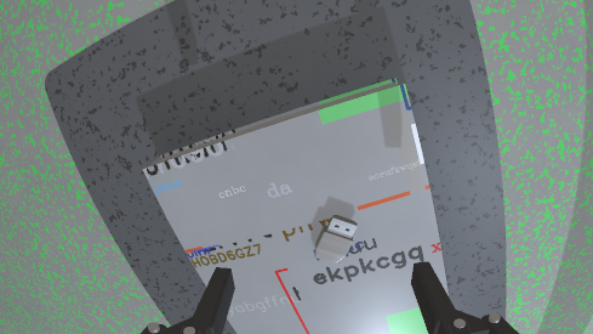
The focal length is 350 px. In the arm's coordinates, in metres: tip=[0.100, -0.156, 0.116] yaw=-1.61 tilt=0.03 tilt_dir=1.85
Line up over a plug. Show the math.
Plug: pixel (335, 239)
Going straight down, the gripper lands at: (323, 244)
Error right in the image ~ 0.006 m
Error up in the image ~ 0.003 m
Image right, in the arm's axes = (cos(yaw), sin(yaw)) = (cos(-1.61), sin(-1.61)) = (-0.039, -0.999)
Image up, in the arm's axes = (-sin(yaw), cos(yaw)) = (0.999, -0.039)
Move = error right * image right + error up * image up = 0.006 * (-0.039, -0.999) + 0.003 * (0.999, -0.039) = (0.003, -0.006) m
New position = tip + move = (0.100, -0.156) + (0.003, -0.006) = (0.103, -0.162) m
Distance to move = sqrt(0.003**2 + (-0.006)**2) = 0.007 m
Already lined up (within 0.02 m)? 0.007 < 0.02, so yes
